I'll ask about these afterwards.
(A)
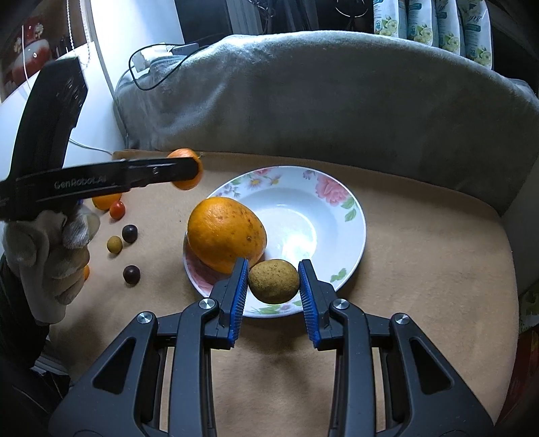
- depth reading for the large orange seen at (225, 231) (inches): 6.2
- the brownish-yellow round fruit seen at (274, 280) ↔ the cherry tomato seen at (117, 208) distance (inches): 13.1
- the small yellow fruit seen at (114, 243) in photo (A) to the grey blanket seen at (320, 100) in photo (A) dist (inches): 13.1
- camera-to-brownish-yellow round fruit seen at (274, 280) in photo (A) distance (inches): 4.1
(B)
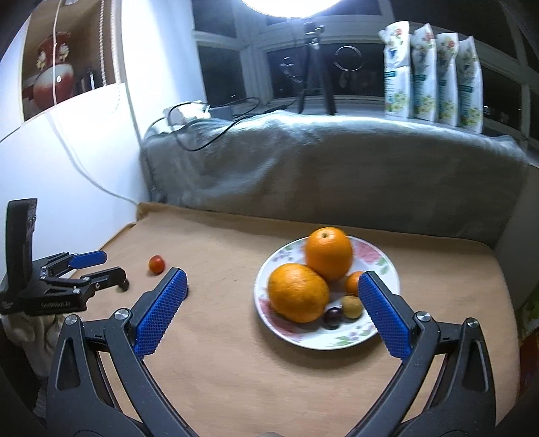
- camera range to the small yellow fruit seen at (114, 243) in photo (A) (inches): 9.3
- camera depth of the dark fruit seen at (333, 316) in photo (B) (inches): 8.1
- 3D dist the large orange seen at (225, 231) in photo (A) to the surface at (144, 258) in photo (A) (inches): 6.1
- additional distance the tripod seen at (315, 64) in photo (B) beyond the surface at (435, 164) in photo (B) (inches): 3.7
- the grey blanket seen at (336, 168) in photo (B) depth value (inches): 11.4
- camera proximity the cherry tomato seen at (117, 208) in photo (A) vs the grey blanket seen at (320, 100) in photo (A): grey blanket
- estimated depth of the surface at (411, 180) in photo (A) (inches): 8.9
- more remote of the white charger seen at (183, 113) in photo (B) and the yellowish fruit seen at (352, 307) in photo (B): white charger
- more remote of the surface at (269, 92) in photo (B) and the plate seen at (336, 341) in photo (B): surface at (269, 92) in photo (B)
